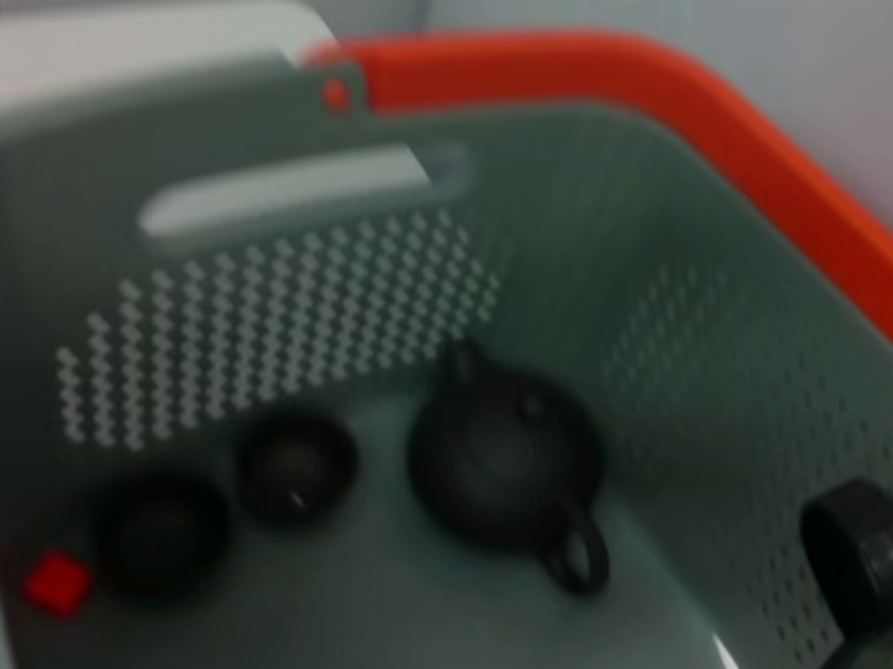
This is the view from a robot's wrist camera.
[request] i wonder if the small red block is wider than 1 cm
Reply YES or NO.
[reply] YES
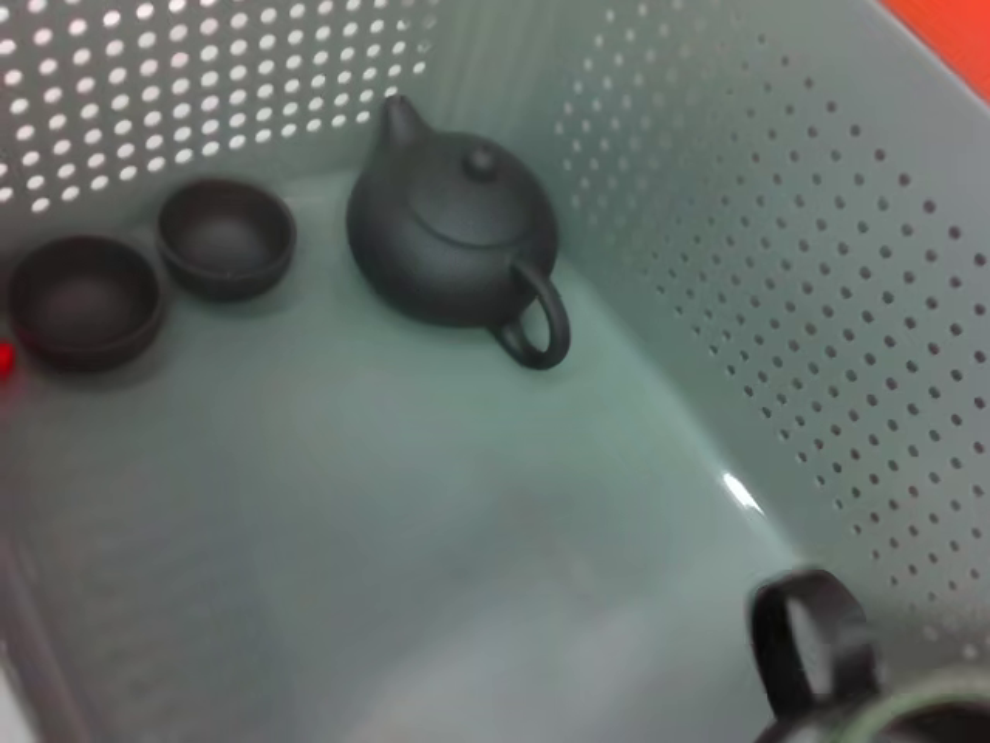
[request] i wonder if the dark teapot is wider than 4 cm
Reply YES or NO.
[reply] YES
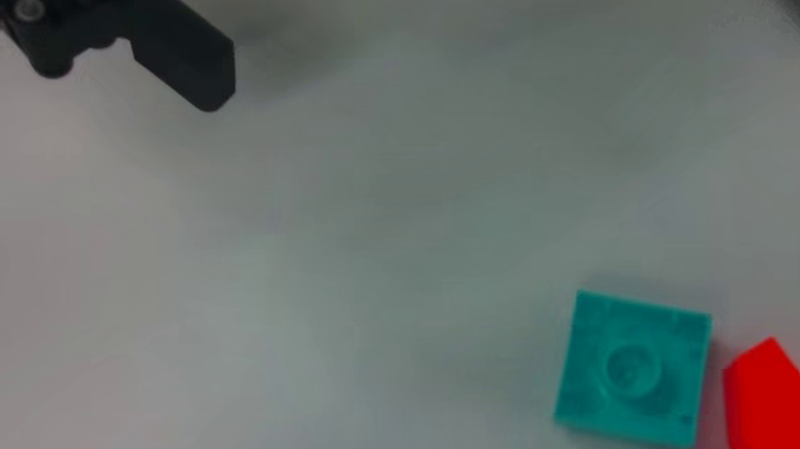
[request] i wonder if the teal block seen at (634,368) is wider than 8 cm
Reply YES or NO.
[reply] NO
